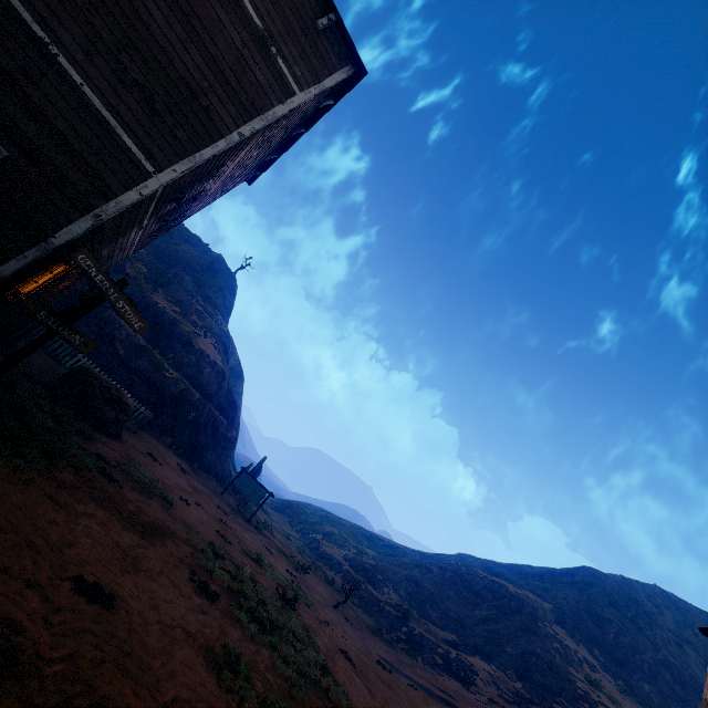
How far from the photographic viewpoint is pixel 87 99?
604 cm

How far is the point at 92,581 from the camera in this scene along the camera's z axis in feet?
16.1

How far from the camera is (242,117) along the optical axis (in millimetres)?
7570

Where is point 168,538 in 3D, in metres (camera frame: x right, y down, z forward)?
(-4.48, 4.45, 8.55)

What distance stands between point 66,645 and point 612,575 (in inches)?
2565

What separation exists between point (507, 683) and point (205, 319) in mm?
39094

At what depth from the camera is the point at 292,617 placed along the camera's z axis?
1081 cm

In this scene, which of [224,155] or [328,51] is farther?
[328,51]

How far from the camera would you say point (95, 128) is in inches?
241

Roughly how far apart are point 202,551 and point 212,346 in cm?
2811

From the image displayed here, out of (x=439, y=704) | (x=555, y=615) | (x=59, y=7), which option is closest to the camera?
(x=59, y=7)

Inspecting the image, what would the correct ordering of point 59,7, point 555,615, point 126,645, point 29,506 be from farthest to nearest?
point 555,615
point 59,7
point 29,506
point 126,645

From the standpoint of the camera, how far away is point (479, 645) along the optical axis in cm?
2758

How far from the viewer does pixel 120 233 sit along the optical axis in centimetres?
837

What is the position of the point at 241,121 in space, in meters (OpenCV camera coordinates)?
(-2.40, -4.98, 7.57)

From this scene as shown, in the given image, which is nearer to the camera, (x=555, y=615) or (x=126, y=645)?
(x=126, y=645)

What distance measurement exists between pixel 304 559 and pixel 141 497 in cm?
2547

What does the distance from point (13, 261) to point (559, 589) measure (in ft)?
183

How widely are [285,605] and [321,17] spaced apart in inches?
641

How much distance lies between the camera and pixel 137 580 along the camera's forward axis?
5.90 meters

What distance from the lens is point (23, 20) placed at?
5.54m

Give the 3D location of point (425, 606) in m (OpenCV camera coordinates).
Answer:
(6.80, 24.08, 33.72)

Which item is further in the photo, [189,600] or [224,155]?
[224,155]
